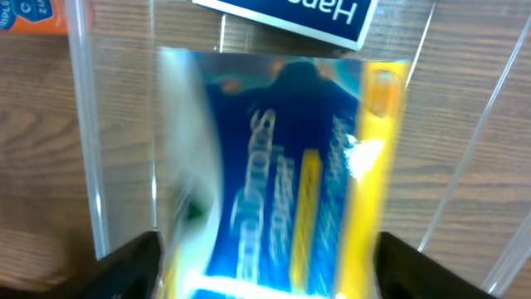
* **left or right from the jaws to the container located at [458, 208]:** Right.
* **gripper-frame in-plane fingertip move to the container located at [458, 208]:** Right: 13.0 centimetres, then down: 3.9 centimetres.
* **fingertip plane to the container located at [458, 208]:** 7.4 centimetres.
